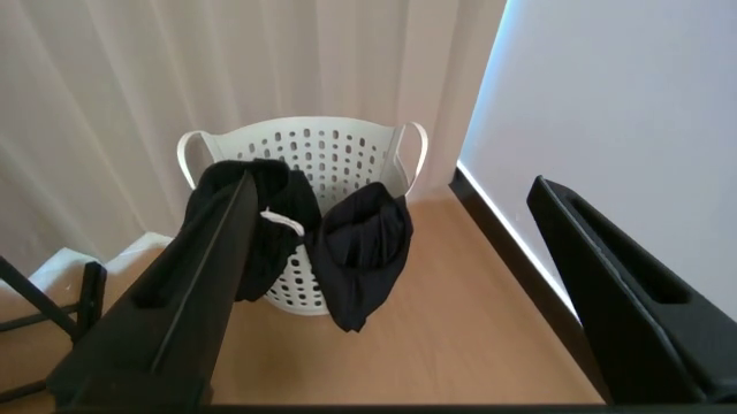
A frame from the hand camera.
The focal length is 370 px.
(1) Let me know how far beyond pixel column 169, row 37 pixel column 256, row 94 sits along the viewing direction. Use metres.
Solution: 0.13 metres
(2) What distance separates pixel column 675, row 142 from the camera, in metres?
Solution: 0.57 metres
(3) Compare pixel column 50, row 344 with pixel column 665, row 85: which one is closer to the camera?
Solution: pixel column 665, row 85
(4) How far back from the lens is pixel column 255, row 304, in metres?
Solution: 0.90 metres
(5) Pixel column 156, row 56 is how far from the camera, in metres?
Solution: 0.67 metres
